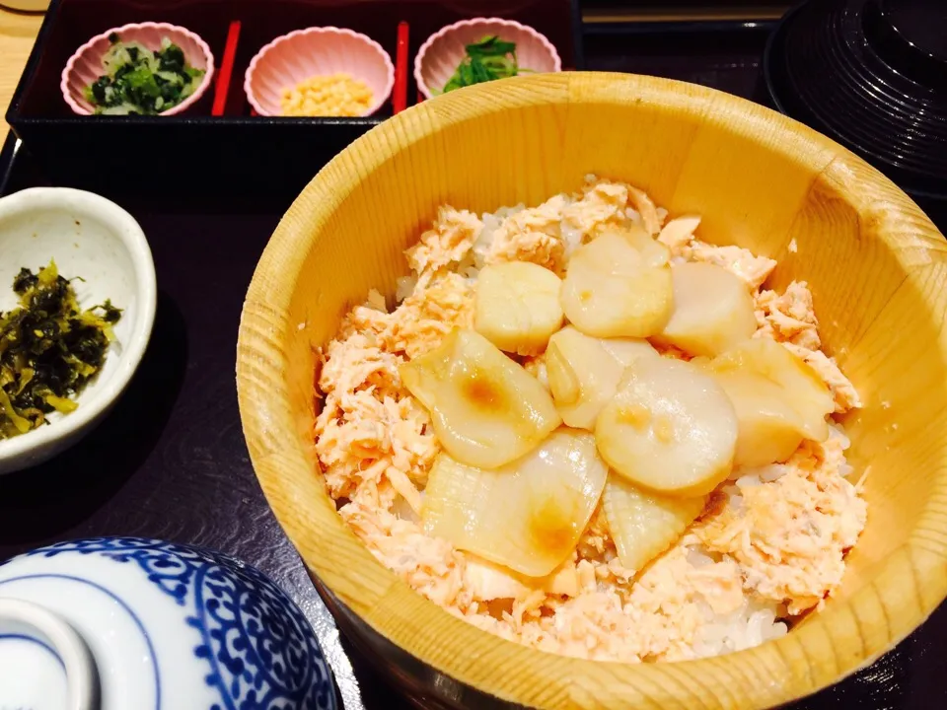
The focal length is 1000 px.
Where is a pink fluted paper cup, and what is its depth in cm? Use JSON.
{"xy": [147, 37], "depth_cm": 38.7}
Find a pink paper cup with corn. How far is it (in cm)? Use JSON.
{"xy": [319, 74], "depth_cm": 39.8}
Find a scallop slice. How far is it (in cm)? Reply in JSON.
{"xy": [518, 504], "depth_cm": 25.1}
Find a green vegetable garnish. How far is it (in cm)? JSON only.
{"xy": [142, 79], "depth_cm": 36.9}
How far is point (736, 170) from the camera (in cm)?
27.8
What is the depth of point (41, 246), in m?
0.329
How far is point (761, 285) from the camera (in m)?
0.286
